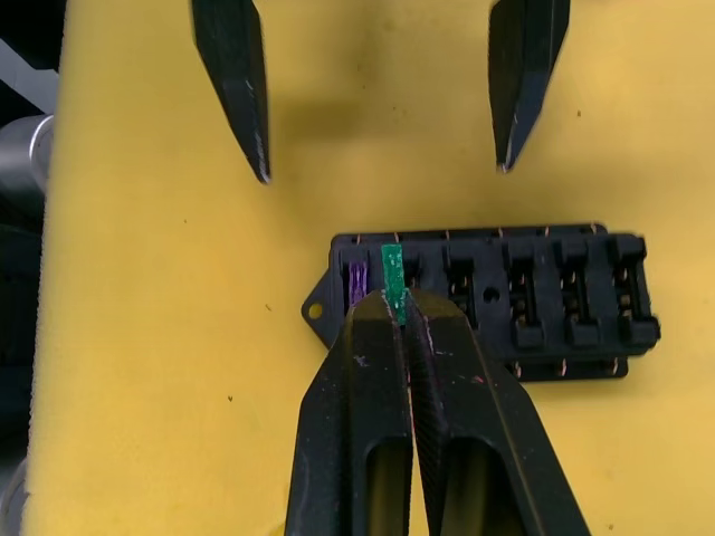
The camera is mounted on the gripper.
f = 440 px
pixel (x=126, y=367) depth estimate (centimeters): 13.6
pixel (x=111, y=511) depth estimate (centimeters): 12.7
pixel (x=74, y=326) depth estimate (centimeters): 13.9
